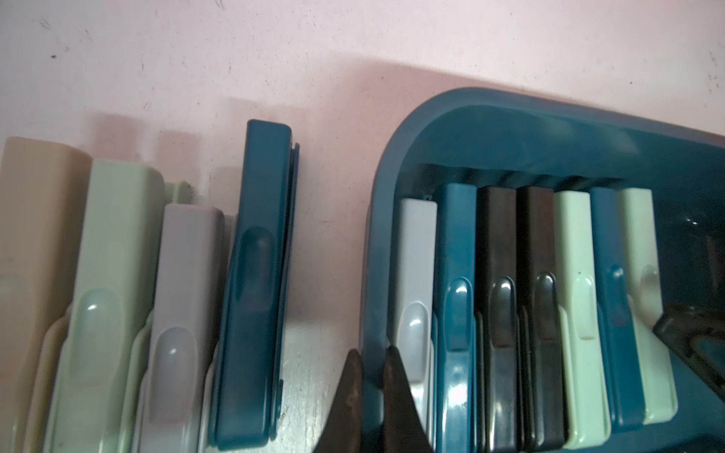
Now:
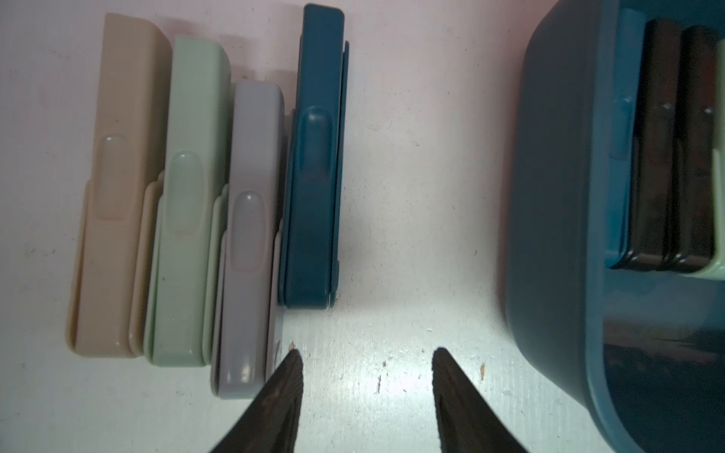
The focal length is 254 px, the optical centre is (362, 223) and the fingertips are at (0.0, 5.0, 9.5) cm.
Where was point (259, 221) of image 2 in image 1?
[186, 359]
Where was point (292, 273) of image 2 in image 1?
[225, 412]
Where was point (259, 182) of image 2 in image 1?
[187, 317]
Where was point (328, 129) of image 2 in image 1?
[270, 249]
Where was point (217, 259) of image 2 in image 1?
[134, 405]
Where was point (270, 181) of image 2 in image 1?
[201, 311]
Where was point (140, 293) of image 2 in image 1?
out of view
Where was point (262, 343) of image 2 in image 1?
out of view
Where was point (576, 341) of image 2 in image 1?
out of view
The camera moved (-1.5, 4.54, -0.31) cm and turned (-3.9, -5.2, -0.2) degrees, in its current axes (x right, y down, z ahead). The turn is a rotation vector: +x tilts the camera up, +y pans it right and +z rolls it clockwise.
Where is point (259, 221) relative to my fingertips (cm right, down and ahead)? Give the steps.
Same point in image 1: (186, 359)
Lens distortion: small
Corrected for the turn = (186, 359) rotated by (3.9, 5.2, 0.2) degrees = (223, 330)
Shift in y = 330 - 221 = 109 px
Pixels from centre = 330 - 223 = 107 px
Depth = (focal length · move down - pixels from centre · move ahead) / shift = (254 · 4.54 - 107 · (-0.31)) / 109 = (1153.16 - (-33.17)) / 109 = 1186.33 / 109 = 10.9 cm
Right of the camera = (x - centre x) · depth / focal length = (259 - 362) · 10.9 / 254 = -4.4 cm
Down from the camera = (y - centre y) · depth / focal length = (221 - 223) · 10.9 / 254 = -0.1 cm
Offset = (right, down, depth) - fingertips = (-4.4, -0.1, 10.9) - (0.0, 5.0, 9.5) = (-4.4, -5.1, 1.4) cm
Is that point where the fingertips would close? no
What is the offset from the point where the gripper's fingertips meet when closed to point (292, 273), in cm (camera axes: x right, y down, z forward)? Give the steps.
Same point in image 1: (225, 412)
Lens distortion: small
Corrected for the turn = (225, 412) rotated by (3.9, 5.2, 0.2) degrees = (258, 379)
Shift in y = 379 - 273 = 106 px
Pixels from centre = 379 - 223 = 156 px
Depth = (focal length · move down - pixels from centre · move ahead) / shift = (254 · 4.54 - 156 · (-0.31)) / 106 = (1153.16 - (-48.36)) / 106 = 1201.52 / 106 = 11.3 cm
Right of the camera = (x - centre x) · depth / focal length = (292 - 362) · 11.3 / 254 = -3.1 cm
Down from the camera = (y - centre y) · depth / focal length = (273 - 223) · 11.3 / 254 = 2.2 cm
Offset = (right, down, depth) - fingertips = (-3.1, 2.2, 11.3) - (0.0, 5.0, 9.5) = (-3.1, -2.8, 1.8) cm
Is that point where the fingertips would close? no
